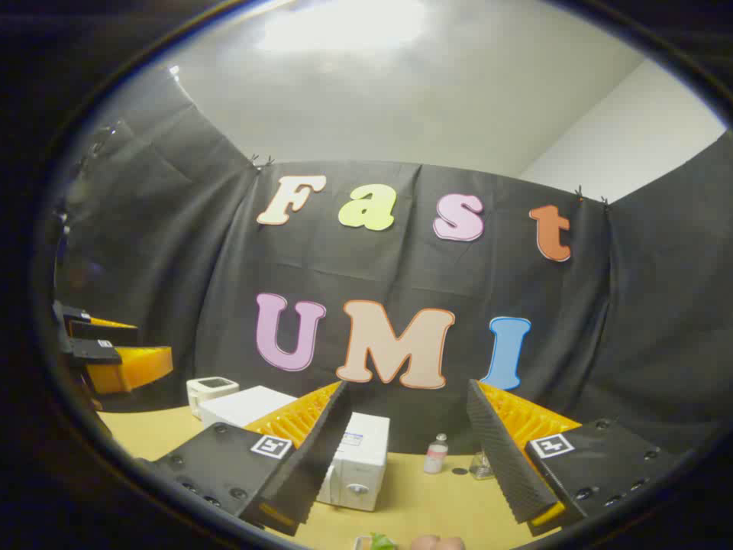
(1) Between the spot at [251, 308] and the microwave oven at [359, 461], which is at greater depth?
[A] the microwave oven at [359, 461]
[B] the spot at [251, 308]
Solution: B
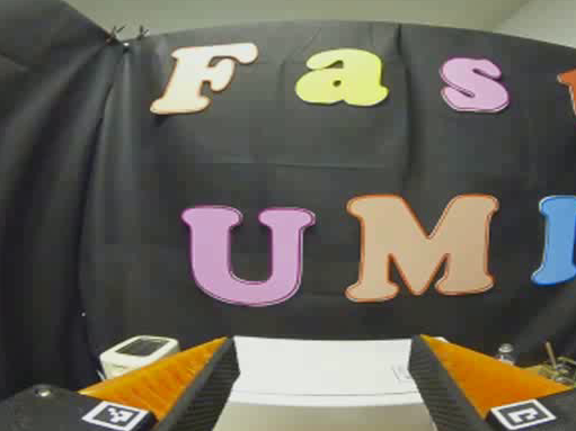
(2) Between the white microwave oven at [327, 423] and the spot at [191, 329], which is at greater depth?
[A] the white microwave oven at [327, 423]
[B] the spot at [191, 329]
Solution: B
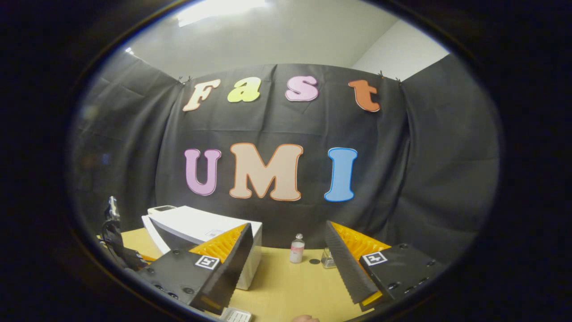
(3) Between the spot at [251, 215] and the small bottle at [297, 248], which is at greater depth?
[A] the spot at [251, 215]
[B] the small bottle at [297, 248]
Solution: A
